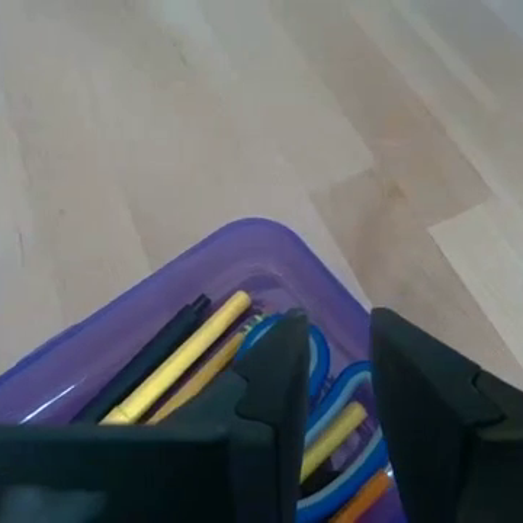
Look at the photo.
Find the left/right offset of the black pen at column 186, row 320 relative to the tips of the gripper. left 6.2 cm
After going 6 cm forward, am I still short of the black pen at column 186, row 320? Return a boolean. true
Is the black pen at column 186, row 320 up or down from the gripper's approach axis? down
